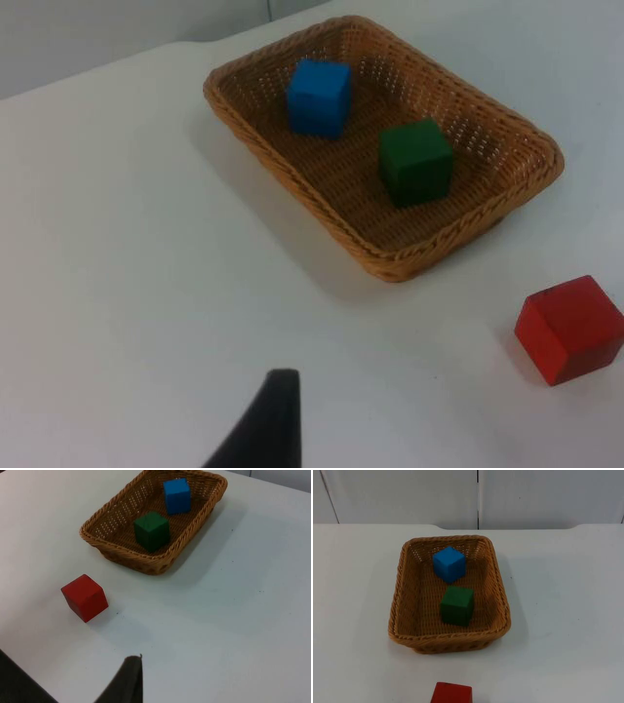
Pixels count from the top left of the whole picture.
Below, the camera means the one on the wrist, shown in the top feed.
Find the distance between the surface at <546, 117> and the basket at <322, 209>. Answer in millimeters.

Close to 284 millimeters.

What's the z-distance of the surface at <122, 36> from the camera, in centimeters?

Depth: 69.6 centimeters.

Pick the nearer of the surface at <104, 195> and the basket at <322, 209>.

The basket at <322, 209> is closer.

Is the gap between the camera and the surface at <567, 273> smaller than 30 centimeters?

no

